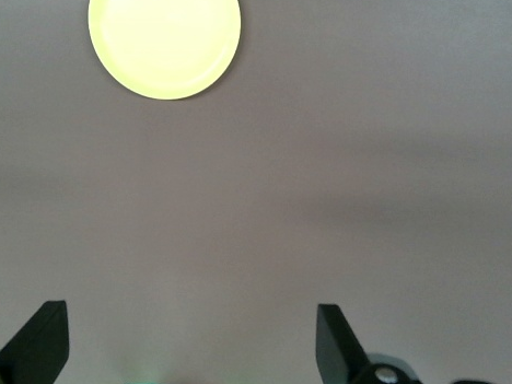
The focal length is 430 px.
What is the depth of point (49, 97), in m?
0.561
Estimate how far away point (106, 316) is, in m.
0.658
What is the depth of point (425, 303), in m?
0.639
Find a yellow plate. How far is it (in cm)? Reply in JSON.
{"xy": [165, 19], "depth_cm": 52.5}
